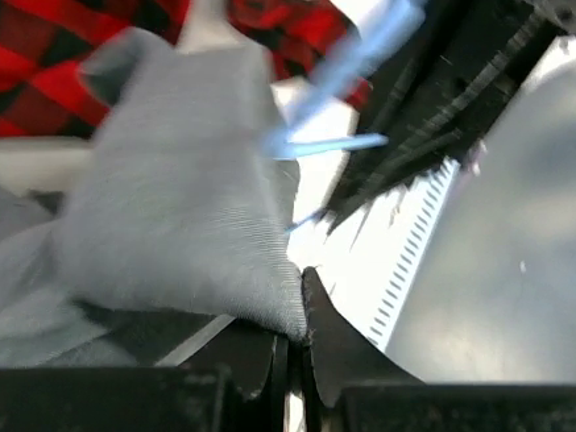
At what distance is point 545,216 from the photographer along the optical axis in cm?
67.7

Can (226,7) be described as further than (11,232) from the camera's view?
Yes

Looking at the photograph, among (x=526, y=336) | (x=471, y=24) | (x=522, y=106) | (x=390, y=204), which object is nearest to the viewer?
(x=471, y=24)

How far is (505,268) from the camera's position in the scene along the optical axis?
2.086 ft

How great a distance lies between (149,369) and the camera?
0.04 m

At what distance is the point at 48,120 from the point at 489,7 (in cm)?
36.0

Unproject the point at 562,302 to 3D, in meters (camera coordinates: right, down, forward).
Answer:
(0.358, 0.113, 0.667)

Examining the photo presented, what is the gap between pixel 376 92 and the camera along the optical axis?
215 millimetres

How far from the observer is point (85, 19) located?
0.47 meters

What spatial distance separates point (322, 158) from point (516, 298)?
1.004ft

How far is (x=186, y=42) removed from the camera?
0.51 meters

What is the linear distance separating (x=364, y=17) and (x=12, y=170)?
0.42 m

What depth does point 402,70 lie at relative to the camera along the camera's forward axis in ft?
0.68

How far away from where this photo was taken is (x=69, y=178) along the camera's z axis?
44.7cm

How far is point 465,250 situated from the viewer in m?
0.61

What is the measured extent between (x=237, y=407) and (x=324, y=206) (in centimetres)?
18.4

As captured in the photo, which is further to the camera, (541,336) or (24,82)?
(541,336)

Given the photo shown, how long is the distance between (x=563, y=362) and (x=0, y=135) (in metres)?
0.68

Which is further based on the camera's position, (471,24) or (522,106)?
(522,106)

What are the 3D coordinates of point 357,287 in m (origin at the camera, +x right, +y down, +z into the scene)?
(0.074, 0.076, 0.546)

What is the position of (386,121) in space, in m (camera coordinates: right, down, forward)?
(0.041, -0.039, 0.215)

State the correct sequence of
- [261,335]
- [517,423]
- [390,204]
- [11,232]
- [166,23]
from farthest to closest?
[390,204] → [166,23] → [11,232] → [261,335] → [517,423]

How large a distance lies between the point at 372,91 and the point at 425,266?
1.328 ft
